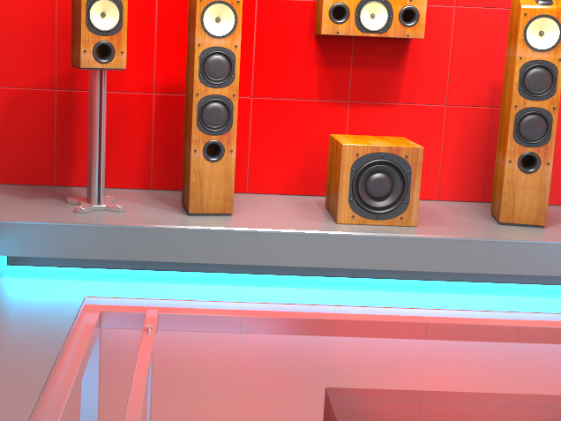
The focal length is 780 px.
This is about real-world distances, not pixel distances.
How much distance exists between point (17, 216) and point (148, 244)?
23.1 inches

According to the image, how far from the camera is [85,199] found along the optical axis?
3.62m

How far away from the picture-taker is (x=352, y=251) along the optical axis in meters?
3.38

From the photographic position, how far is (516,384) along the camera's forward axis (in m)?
0.89

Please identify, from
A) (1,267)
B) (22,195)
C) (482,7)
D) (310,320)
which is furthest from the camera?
(482,7)

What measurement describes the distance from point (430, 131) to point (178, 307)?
10.6ft

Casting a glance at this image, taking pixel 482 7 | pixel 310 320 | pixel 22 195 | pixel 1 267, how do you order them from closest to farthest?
pixel 310 320
pixel 1 267
pixel 22 195
pixel 482 7

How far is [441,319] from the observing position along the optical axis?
3.53 ft

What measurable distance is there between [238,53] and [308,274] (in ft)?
3.41

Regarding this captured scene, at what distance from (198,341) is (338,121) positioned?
319cm

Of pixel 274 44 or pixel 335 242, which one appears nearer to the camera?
pixel 335 242

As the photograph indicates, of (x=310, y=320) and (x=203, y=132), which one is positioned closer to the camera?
(x=310, y=320)

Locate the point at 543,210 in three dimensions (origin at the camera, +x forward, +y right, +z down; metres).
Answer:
(3.68, 1.19, 0.00)

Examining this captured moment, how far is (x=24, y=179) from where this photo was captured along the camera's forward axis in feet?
13.0

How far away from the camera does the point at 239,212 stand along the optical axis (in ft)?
11.9

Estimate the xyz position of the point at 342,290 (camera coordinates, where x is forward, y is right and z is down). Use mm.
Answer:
(3411, 263, 341)

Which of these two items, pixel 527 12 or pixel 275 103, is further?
pixel 275 103

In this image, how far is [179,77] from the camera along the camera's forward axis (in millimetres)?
3917

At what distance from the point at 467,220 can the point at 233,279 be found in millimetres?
1151

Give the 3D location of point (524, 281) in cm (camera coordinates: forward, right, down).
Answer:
(369, 110, 32)

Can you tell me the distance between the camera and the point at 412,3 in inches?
146

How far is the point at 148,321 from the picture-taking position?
99 cm

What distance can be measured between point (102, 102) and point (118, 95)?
51 centimetres
